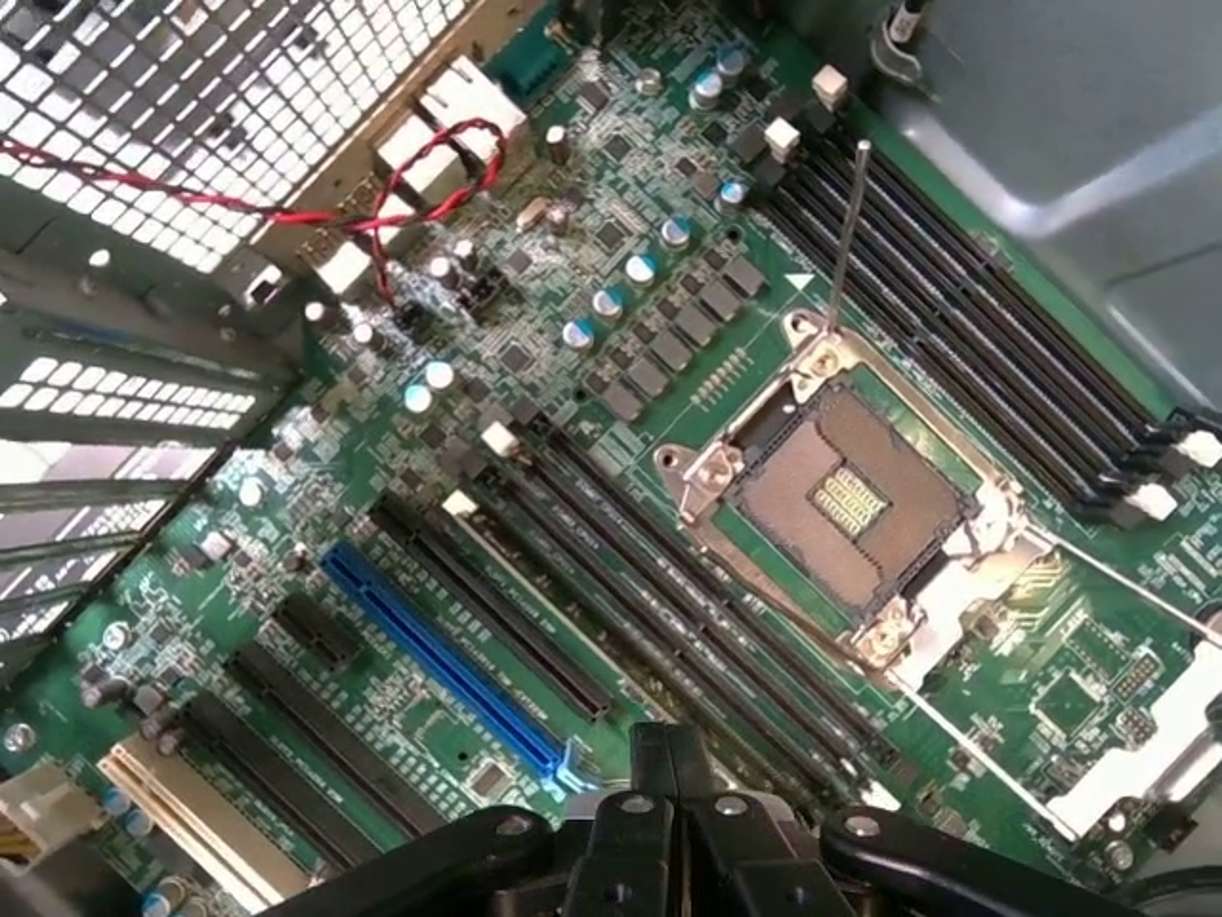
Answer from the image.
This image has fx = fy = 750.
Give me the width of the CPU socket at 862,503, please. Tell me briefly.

My estimate is 8.6 centimetres.

